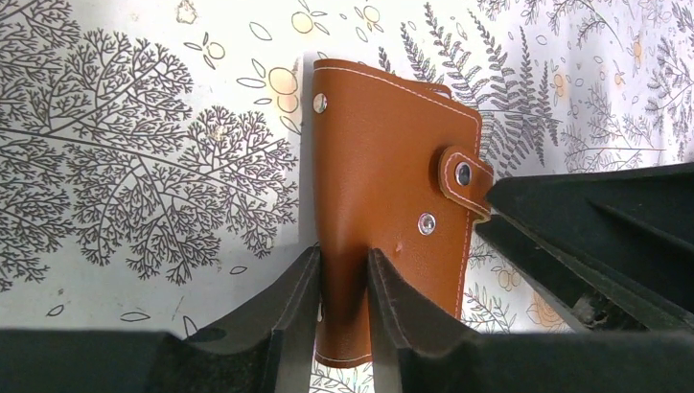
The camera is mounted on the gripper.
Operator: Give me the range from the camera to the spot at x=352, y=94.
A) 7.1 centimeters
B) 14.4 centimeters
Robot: B)
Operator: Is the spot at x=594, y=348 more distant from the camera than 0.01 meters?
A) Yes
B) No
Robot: A)
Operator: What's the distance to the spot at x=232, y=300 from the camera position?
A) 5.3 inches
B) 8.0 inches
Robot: A)
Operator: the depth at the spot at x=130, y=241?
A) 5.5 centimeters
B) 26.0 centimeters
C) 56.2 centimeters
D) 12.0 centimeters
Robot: D)
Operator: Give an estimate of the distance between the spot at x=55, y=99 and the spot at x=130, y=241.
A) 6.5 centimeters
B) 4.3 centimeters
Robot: B)
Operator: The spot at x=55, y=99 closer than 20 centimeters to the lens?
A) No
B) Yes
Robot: B)
